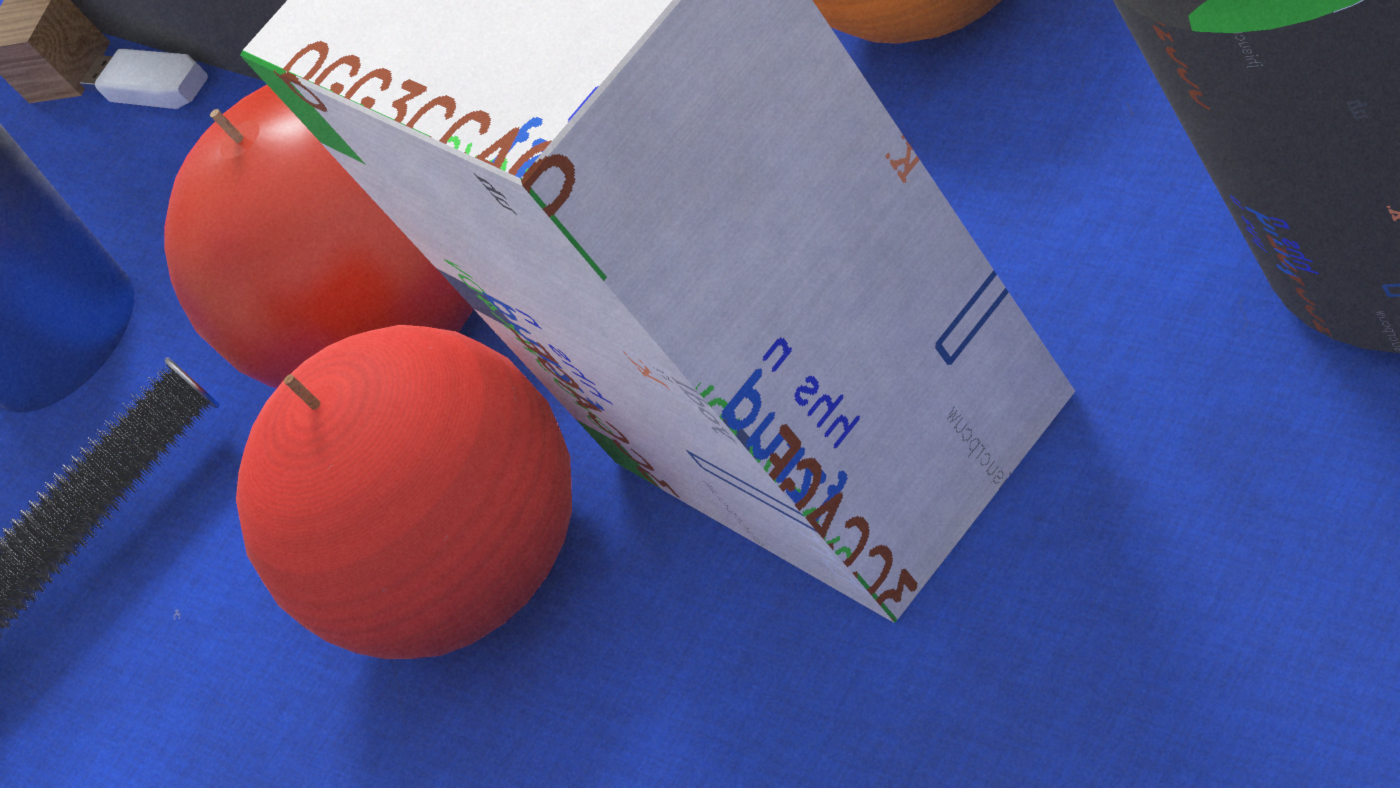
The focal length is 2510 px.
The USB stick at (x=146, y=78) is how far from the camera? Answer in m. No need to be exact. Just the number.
0.79
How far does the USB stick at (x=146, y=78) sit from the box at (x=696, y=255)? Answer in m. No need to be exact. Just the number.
0.39
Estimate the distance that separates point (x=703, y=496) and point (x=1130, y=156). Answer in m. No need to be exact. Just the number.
0.13
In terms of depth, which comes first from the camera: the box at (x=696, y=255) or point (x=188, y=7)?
box at (x=696, y=255)
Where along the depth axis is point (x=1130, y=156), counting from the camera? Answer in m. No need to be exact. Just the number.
0.57
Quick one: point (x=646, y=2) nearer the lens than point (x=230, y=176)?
Yes.
